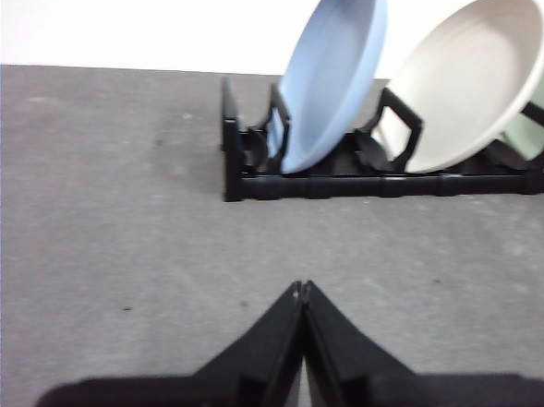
Which way should I slide the crop box to centre the plate at <471, 76>, left or right?
right
If you cut the picture in two and binned the half with the part of the plate at <471, 76>, which half, left or right, did you bin?
right
